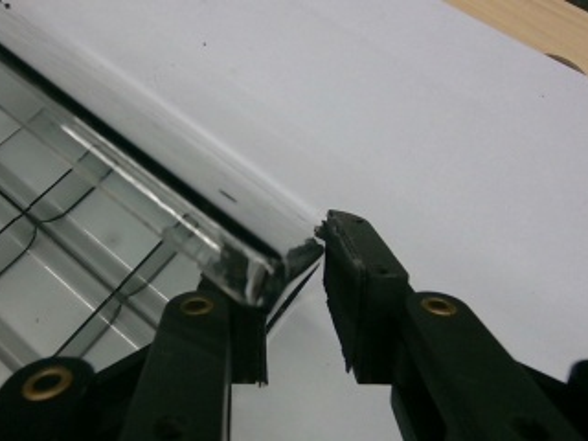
- depth reading for point (160,350): 6.0 cm
- depth to point (304,61): 26.3 cm
- how much farther point (120,54) is than point (28,313): 7.1 cm
